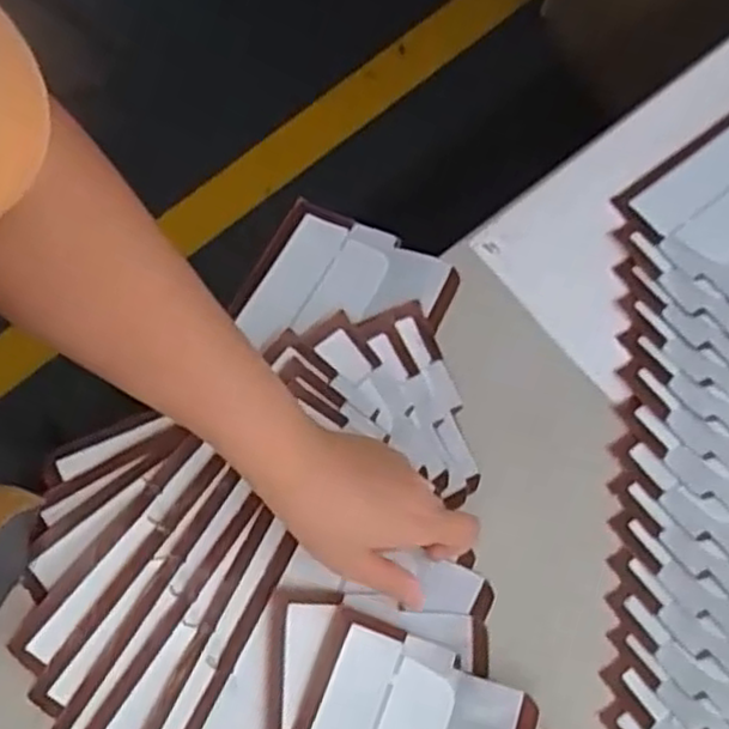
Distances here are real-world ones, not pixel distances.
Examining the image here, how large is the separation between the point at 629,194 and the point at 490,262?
0.097 metres

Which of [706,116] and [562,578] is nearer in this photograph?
[562,578]

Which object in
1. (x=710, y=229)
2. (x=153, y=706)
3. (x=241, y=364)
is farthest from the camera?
(x=710, y=229)

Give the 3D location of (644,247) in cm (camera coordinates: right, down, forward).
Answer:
(17.7, -6.9, 56.5)

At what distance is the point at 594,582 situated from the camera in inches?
19.10

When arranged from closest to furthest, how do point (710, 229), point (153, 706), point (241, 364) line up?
point (241, 364), point (153, 706), point (710, 229)

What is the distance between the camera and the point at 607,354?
543 millimetres

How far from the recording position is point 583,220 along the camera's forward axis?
576 millimetres

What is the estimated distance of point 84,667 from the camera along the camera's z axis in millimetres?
453

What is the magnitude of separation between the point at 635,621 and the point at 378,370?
21.3 centimetres

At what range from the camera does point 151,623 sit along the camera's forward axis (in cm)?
46.0

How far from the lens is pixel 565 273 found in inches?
22.23

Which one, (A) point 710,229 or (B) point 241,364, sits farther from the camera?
(A) point 710,229

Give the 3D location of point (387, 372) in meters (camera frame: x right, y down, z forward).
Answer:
(0.013, 0.008, 0.526)

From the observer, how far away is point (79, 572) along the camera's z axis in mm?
472

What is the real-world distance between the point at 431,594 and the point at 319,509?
0.102 meters

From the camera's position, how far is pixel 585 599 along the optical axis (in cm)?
48.2

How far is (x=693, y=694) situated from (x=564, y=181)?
0.330 m

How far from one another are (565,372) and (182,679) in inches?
11.70

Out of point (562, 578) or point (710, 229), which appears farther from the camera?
point (710, 229)

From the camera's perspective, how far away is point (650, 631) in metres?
0.471

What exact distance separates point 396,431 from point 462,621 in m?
0.121

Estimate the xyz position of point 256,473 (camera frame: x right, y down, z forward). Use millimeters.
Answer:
(-54, 55, 413)
